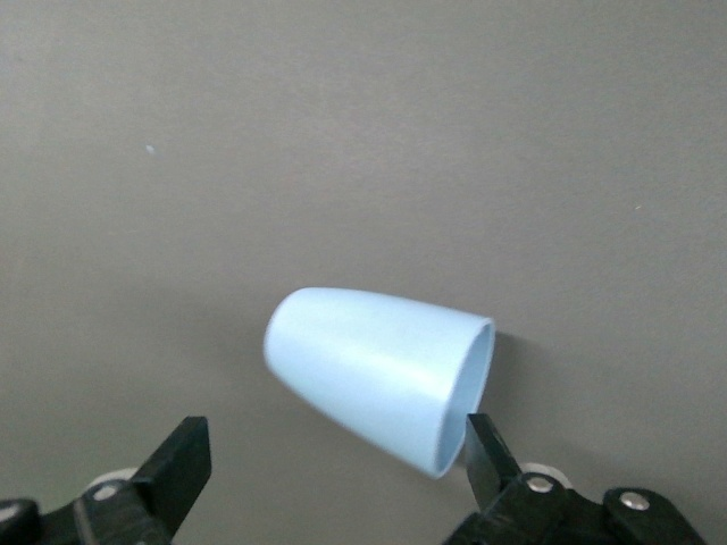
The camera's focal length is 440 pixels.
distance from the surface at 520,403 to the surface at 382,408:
0.091 meters.
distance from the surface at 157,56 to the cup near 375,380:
0.311 meters.
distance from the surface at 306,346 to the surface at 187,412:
0.170 meters.
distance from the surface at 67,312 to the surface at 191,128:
0.199 meters.
